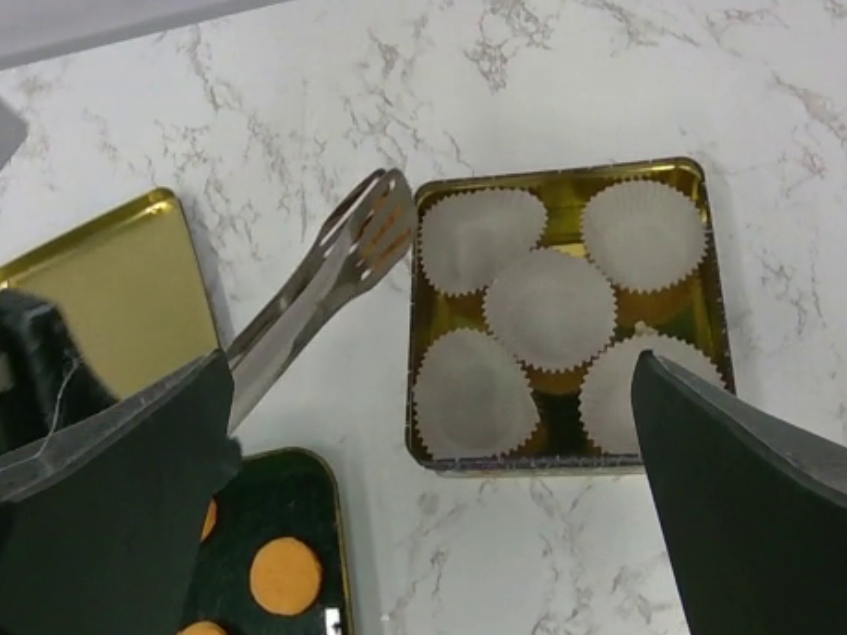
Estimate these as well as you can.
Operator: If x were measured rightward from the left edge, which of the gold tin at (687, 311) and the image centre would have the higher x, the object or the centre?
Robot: The object.
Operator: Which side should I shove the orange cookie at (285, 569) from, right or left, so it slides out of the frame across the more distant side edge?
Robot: Left.
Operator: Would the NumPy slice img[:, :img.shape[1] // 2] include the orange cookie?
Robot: Yes.
